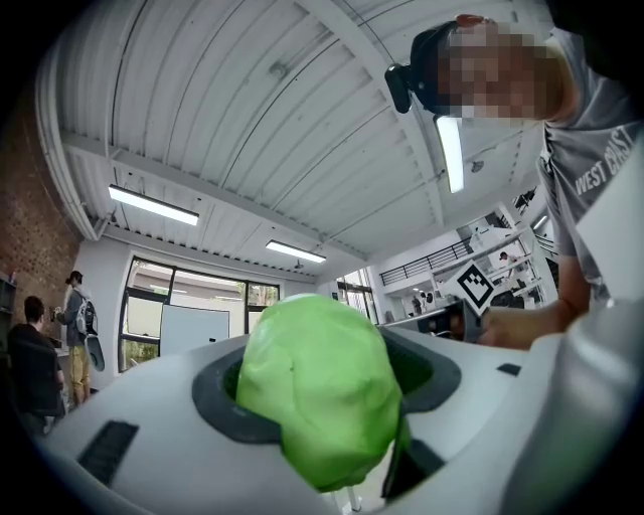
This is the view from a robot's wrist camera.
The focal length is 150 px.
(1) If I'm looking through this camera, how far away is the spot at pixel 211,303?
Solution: The spot at pixel 211,303 sits about 288.8 cm away.
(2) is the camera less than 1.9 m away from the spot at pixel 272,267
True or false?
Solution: false
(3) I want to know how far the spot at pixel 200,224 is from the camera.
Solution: Roughly 206.0 cm.
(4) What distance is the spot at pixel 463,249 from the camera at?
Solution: Depth: 649.0 cm.
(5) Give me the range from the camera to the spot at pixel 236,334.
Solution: It's 298.5 cm away.
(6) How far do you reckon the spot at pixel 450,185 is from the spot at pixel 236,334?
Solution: Estimated: 476.0 cm.
